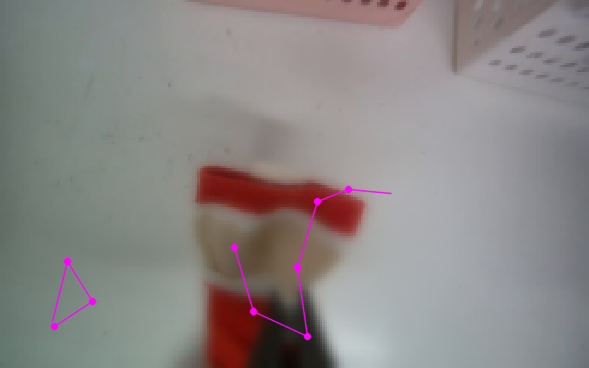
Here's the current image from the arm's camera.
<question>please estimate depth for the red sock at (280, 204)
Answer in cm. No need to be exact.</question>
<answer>Around 8 centimetres.</answer>
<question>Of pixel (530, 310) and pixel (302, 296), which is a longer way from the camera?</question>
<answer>Pixel (530, 310) is deeper.</answer>
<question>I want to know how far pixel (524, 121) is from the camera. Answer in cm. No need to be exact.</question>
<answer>It's roughly 19 centimetres from the lens.</answer>
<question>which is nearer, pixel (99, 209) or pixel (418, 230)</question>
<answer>Looks like pixel (99, 209).</answer>
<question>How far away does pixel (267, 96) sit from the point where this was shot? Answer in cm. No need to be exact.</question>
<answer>It's 17 centimetres away.</answer>
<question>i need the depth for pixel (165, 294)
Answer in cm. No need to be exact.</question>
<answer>About 14 centimetres.</answer>
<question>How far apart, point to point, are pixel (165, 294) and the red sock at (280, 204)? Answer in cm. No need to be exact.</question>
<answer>About 12 centimetres, straight-line.</answer>
